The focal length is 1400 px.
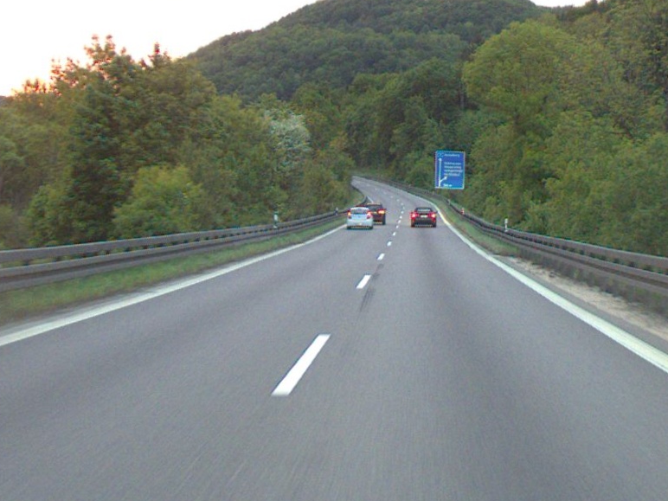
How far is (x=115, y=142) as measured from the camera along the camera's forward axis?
70.6 m

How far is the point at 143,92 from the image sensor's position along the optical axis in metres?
72.1

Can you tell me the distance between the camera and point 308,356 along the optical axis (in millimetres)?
15594

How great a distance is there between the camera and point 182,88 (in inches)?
2949

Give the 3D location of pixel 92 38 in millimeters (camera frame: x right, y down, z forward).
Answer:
(-12974, -10878, 76189)

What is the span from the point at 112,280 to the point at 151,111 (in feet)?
154

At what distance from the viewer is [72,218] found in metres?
72.6

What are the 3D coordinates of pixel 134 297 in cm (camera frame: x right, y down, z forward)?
(-360, 80, 2576)

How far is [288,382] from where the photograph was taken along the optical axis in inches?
517

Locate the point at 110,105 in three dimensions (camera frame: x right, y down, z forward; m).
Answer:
(-11.26, -7.01, 71.48)

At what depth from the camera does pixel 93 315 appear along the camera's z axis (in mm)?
21548

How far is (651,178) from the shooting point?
61.0m

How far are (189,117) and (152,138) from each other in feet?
17.6

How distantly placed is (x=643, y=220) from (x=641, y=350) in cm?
4540

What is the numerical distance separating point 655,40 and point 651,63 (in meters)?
1.73

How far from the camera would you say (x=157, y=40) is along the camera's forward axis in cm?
7510
